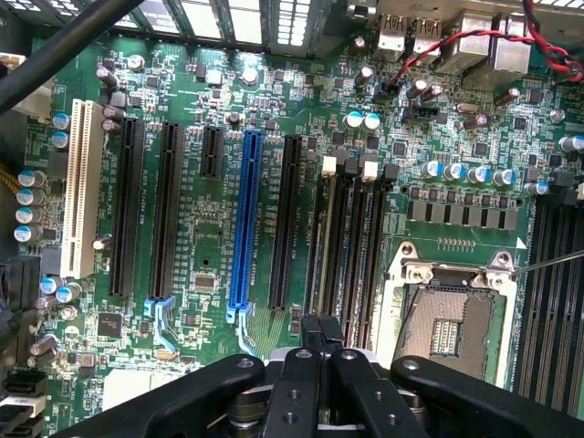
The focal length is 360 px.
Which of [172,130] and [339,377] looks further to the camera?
[172,130]

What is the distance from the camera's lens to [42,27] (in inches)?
7.12

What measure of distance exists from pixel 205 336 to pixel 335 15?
17.8cm

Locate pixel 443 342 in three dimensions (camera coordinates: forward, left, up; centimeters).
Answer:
(20.0, -8.5, -6.7)

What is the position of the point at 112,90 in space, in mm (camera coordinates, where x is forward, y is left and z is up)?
(183, 92, 68)

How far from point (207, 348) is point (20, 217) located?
0.114 metres

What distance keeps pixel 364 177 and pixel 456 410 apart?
11.2cm

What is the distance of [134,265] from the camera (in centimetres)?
18.8

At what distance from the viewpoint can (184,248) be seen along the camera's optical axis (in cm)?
19.0

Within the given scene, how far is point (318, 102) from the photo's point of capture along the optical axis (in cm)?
19.1

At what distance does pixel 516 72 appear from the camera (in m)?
0.167

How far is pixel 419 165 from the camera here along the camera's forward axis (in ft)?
0.641

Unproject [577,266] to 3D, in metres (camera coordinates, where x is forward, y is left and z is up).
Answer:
(0.202, -0.163, -0.025)

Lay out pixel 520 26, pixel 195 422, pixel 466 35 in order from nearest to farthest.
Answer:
pixel 195 422 < pixel 466 35 < pixel 520 26

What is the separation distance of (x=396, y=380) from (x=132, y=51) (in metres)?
0.192

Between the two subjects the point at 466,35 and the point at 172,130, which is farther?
the point at 172,130

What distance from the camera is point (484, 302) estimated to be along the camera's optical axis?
0.655 feet

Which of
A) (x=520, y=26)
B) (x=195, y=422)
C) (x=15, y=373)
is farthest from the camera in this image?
(x=15, y=373)

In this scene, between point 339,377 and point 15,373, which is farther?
point 15,373

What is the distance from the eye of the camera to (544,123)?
0.199 m

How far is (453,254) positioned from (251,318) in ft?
0.384

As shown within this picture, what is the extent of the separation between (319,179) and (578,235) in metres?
0.150

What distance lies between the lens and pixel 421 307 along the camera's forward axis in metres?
0.197
